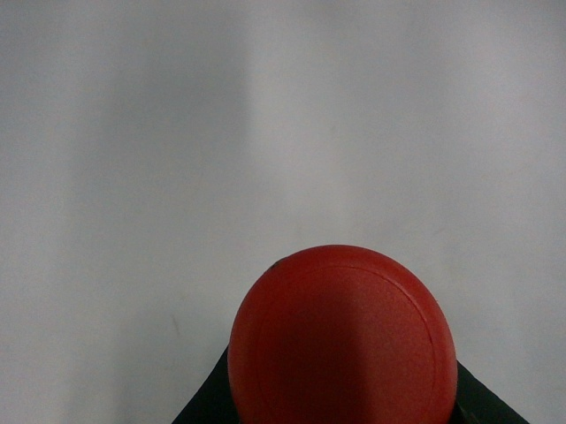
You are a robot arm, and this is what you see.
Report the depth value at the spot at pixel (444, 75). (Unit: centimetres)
Estimated at 18.4 cm.

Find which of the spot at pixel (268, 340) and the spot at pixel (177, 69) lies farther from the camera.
The spot at pixel (177, 69) lies farther out.

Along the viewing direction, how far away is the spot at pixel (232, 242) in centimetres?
It's 15.1 cm away.

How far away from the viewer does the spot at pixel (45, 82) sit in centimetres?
The depth is 18.0 cm.

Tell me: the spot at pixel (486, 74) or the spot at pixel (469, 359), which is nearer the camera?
The spot at pixel (469, 359).

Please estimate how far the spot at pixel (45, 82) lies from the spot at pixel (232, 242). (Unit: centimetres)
About 13.0 cm apart.

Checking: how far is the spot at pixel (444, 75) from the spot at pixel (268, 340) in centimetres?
Around 17.7 cm.

